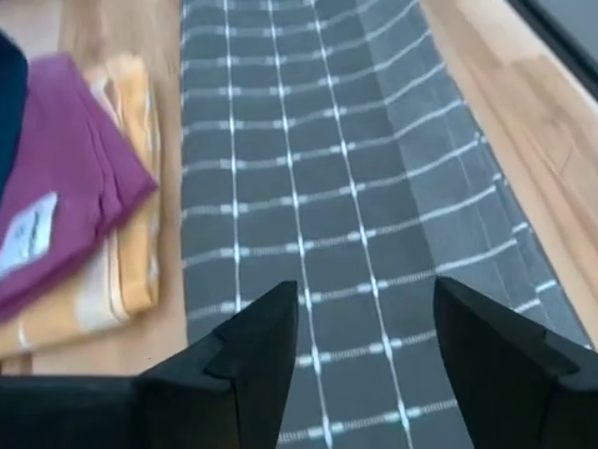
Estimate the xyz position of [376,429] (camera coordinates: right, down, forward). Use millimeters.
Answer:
(34, 90, 173)

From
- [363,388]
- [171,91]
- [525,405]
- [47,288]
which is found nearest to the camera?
[525,405]

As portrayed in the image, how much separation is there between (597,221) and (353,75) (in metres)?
0.179

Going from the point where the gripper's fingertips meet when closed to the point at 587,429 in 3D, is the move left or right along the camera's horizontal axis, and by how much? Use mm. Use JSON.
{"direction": "right", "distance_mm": 18}

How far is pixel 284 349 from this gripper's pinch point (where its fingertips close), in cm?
3.4

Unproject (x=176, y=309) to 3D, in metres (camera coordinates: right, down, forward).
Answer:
(-0.068, 0.047, 0.230)

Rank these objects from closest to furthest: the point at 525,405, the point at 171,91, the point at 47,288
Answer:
the point at 525,405 < the point at 47,288 < the point at 171,91

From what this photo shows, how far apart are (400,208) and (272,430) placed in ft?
0.549

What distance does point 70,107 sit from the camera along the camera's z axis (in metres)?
0.286

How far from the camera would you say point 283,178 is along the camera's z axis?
24.9cm

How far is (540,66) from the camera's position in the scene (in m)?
0.264

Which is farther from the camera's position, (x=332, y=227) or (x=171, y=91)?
(x=171, y=91)

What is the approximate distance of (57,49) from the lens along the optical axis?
0.379 m

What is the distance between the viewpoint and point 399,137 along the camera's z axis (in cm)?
24.7

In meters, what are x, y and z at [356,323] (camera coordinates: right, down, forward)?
(0.029, 0.049, 0.198)

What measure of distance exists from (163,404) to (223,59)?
12.13 inches

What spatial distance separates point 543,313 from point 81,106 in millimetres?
304

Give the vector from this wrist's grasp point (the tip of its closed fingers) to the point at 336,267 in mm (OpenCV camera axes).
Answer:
(1, 3, 107)

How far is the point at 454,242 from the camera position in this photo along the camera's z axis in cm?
20.3

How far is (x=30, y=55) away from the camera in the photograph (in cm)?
38.0

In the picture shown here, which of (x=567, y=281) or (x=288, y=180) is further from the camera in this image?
(x=288, y=180)

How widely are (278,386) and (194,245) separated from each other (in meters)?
0.162

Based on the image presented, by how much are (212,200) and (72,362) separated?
115 millimetres

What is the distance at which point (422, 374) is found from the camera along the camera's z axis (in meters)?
0.180

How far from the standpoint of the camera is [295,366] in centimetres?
19.3

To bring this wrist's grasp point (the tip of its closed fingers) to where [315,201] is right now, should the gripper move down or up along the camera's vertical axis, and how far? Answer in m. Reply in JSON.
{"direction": "up", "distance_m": 0.034}

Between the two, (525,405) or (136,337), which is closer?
(525,405)
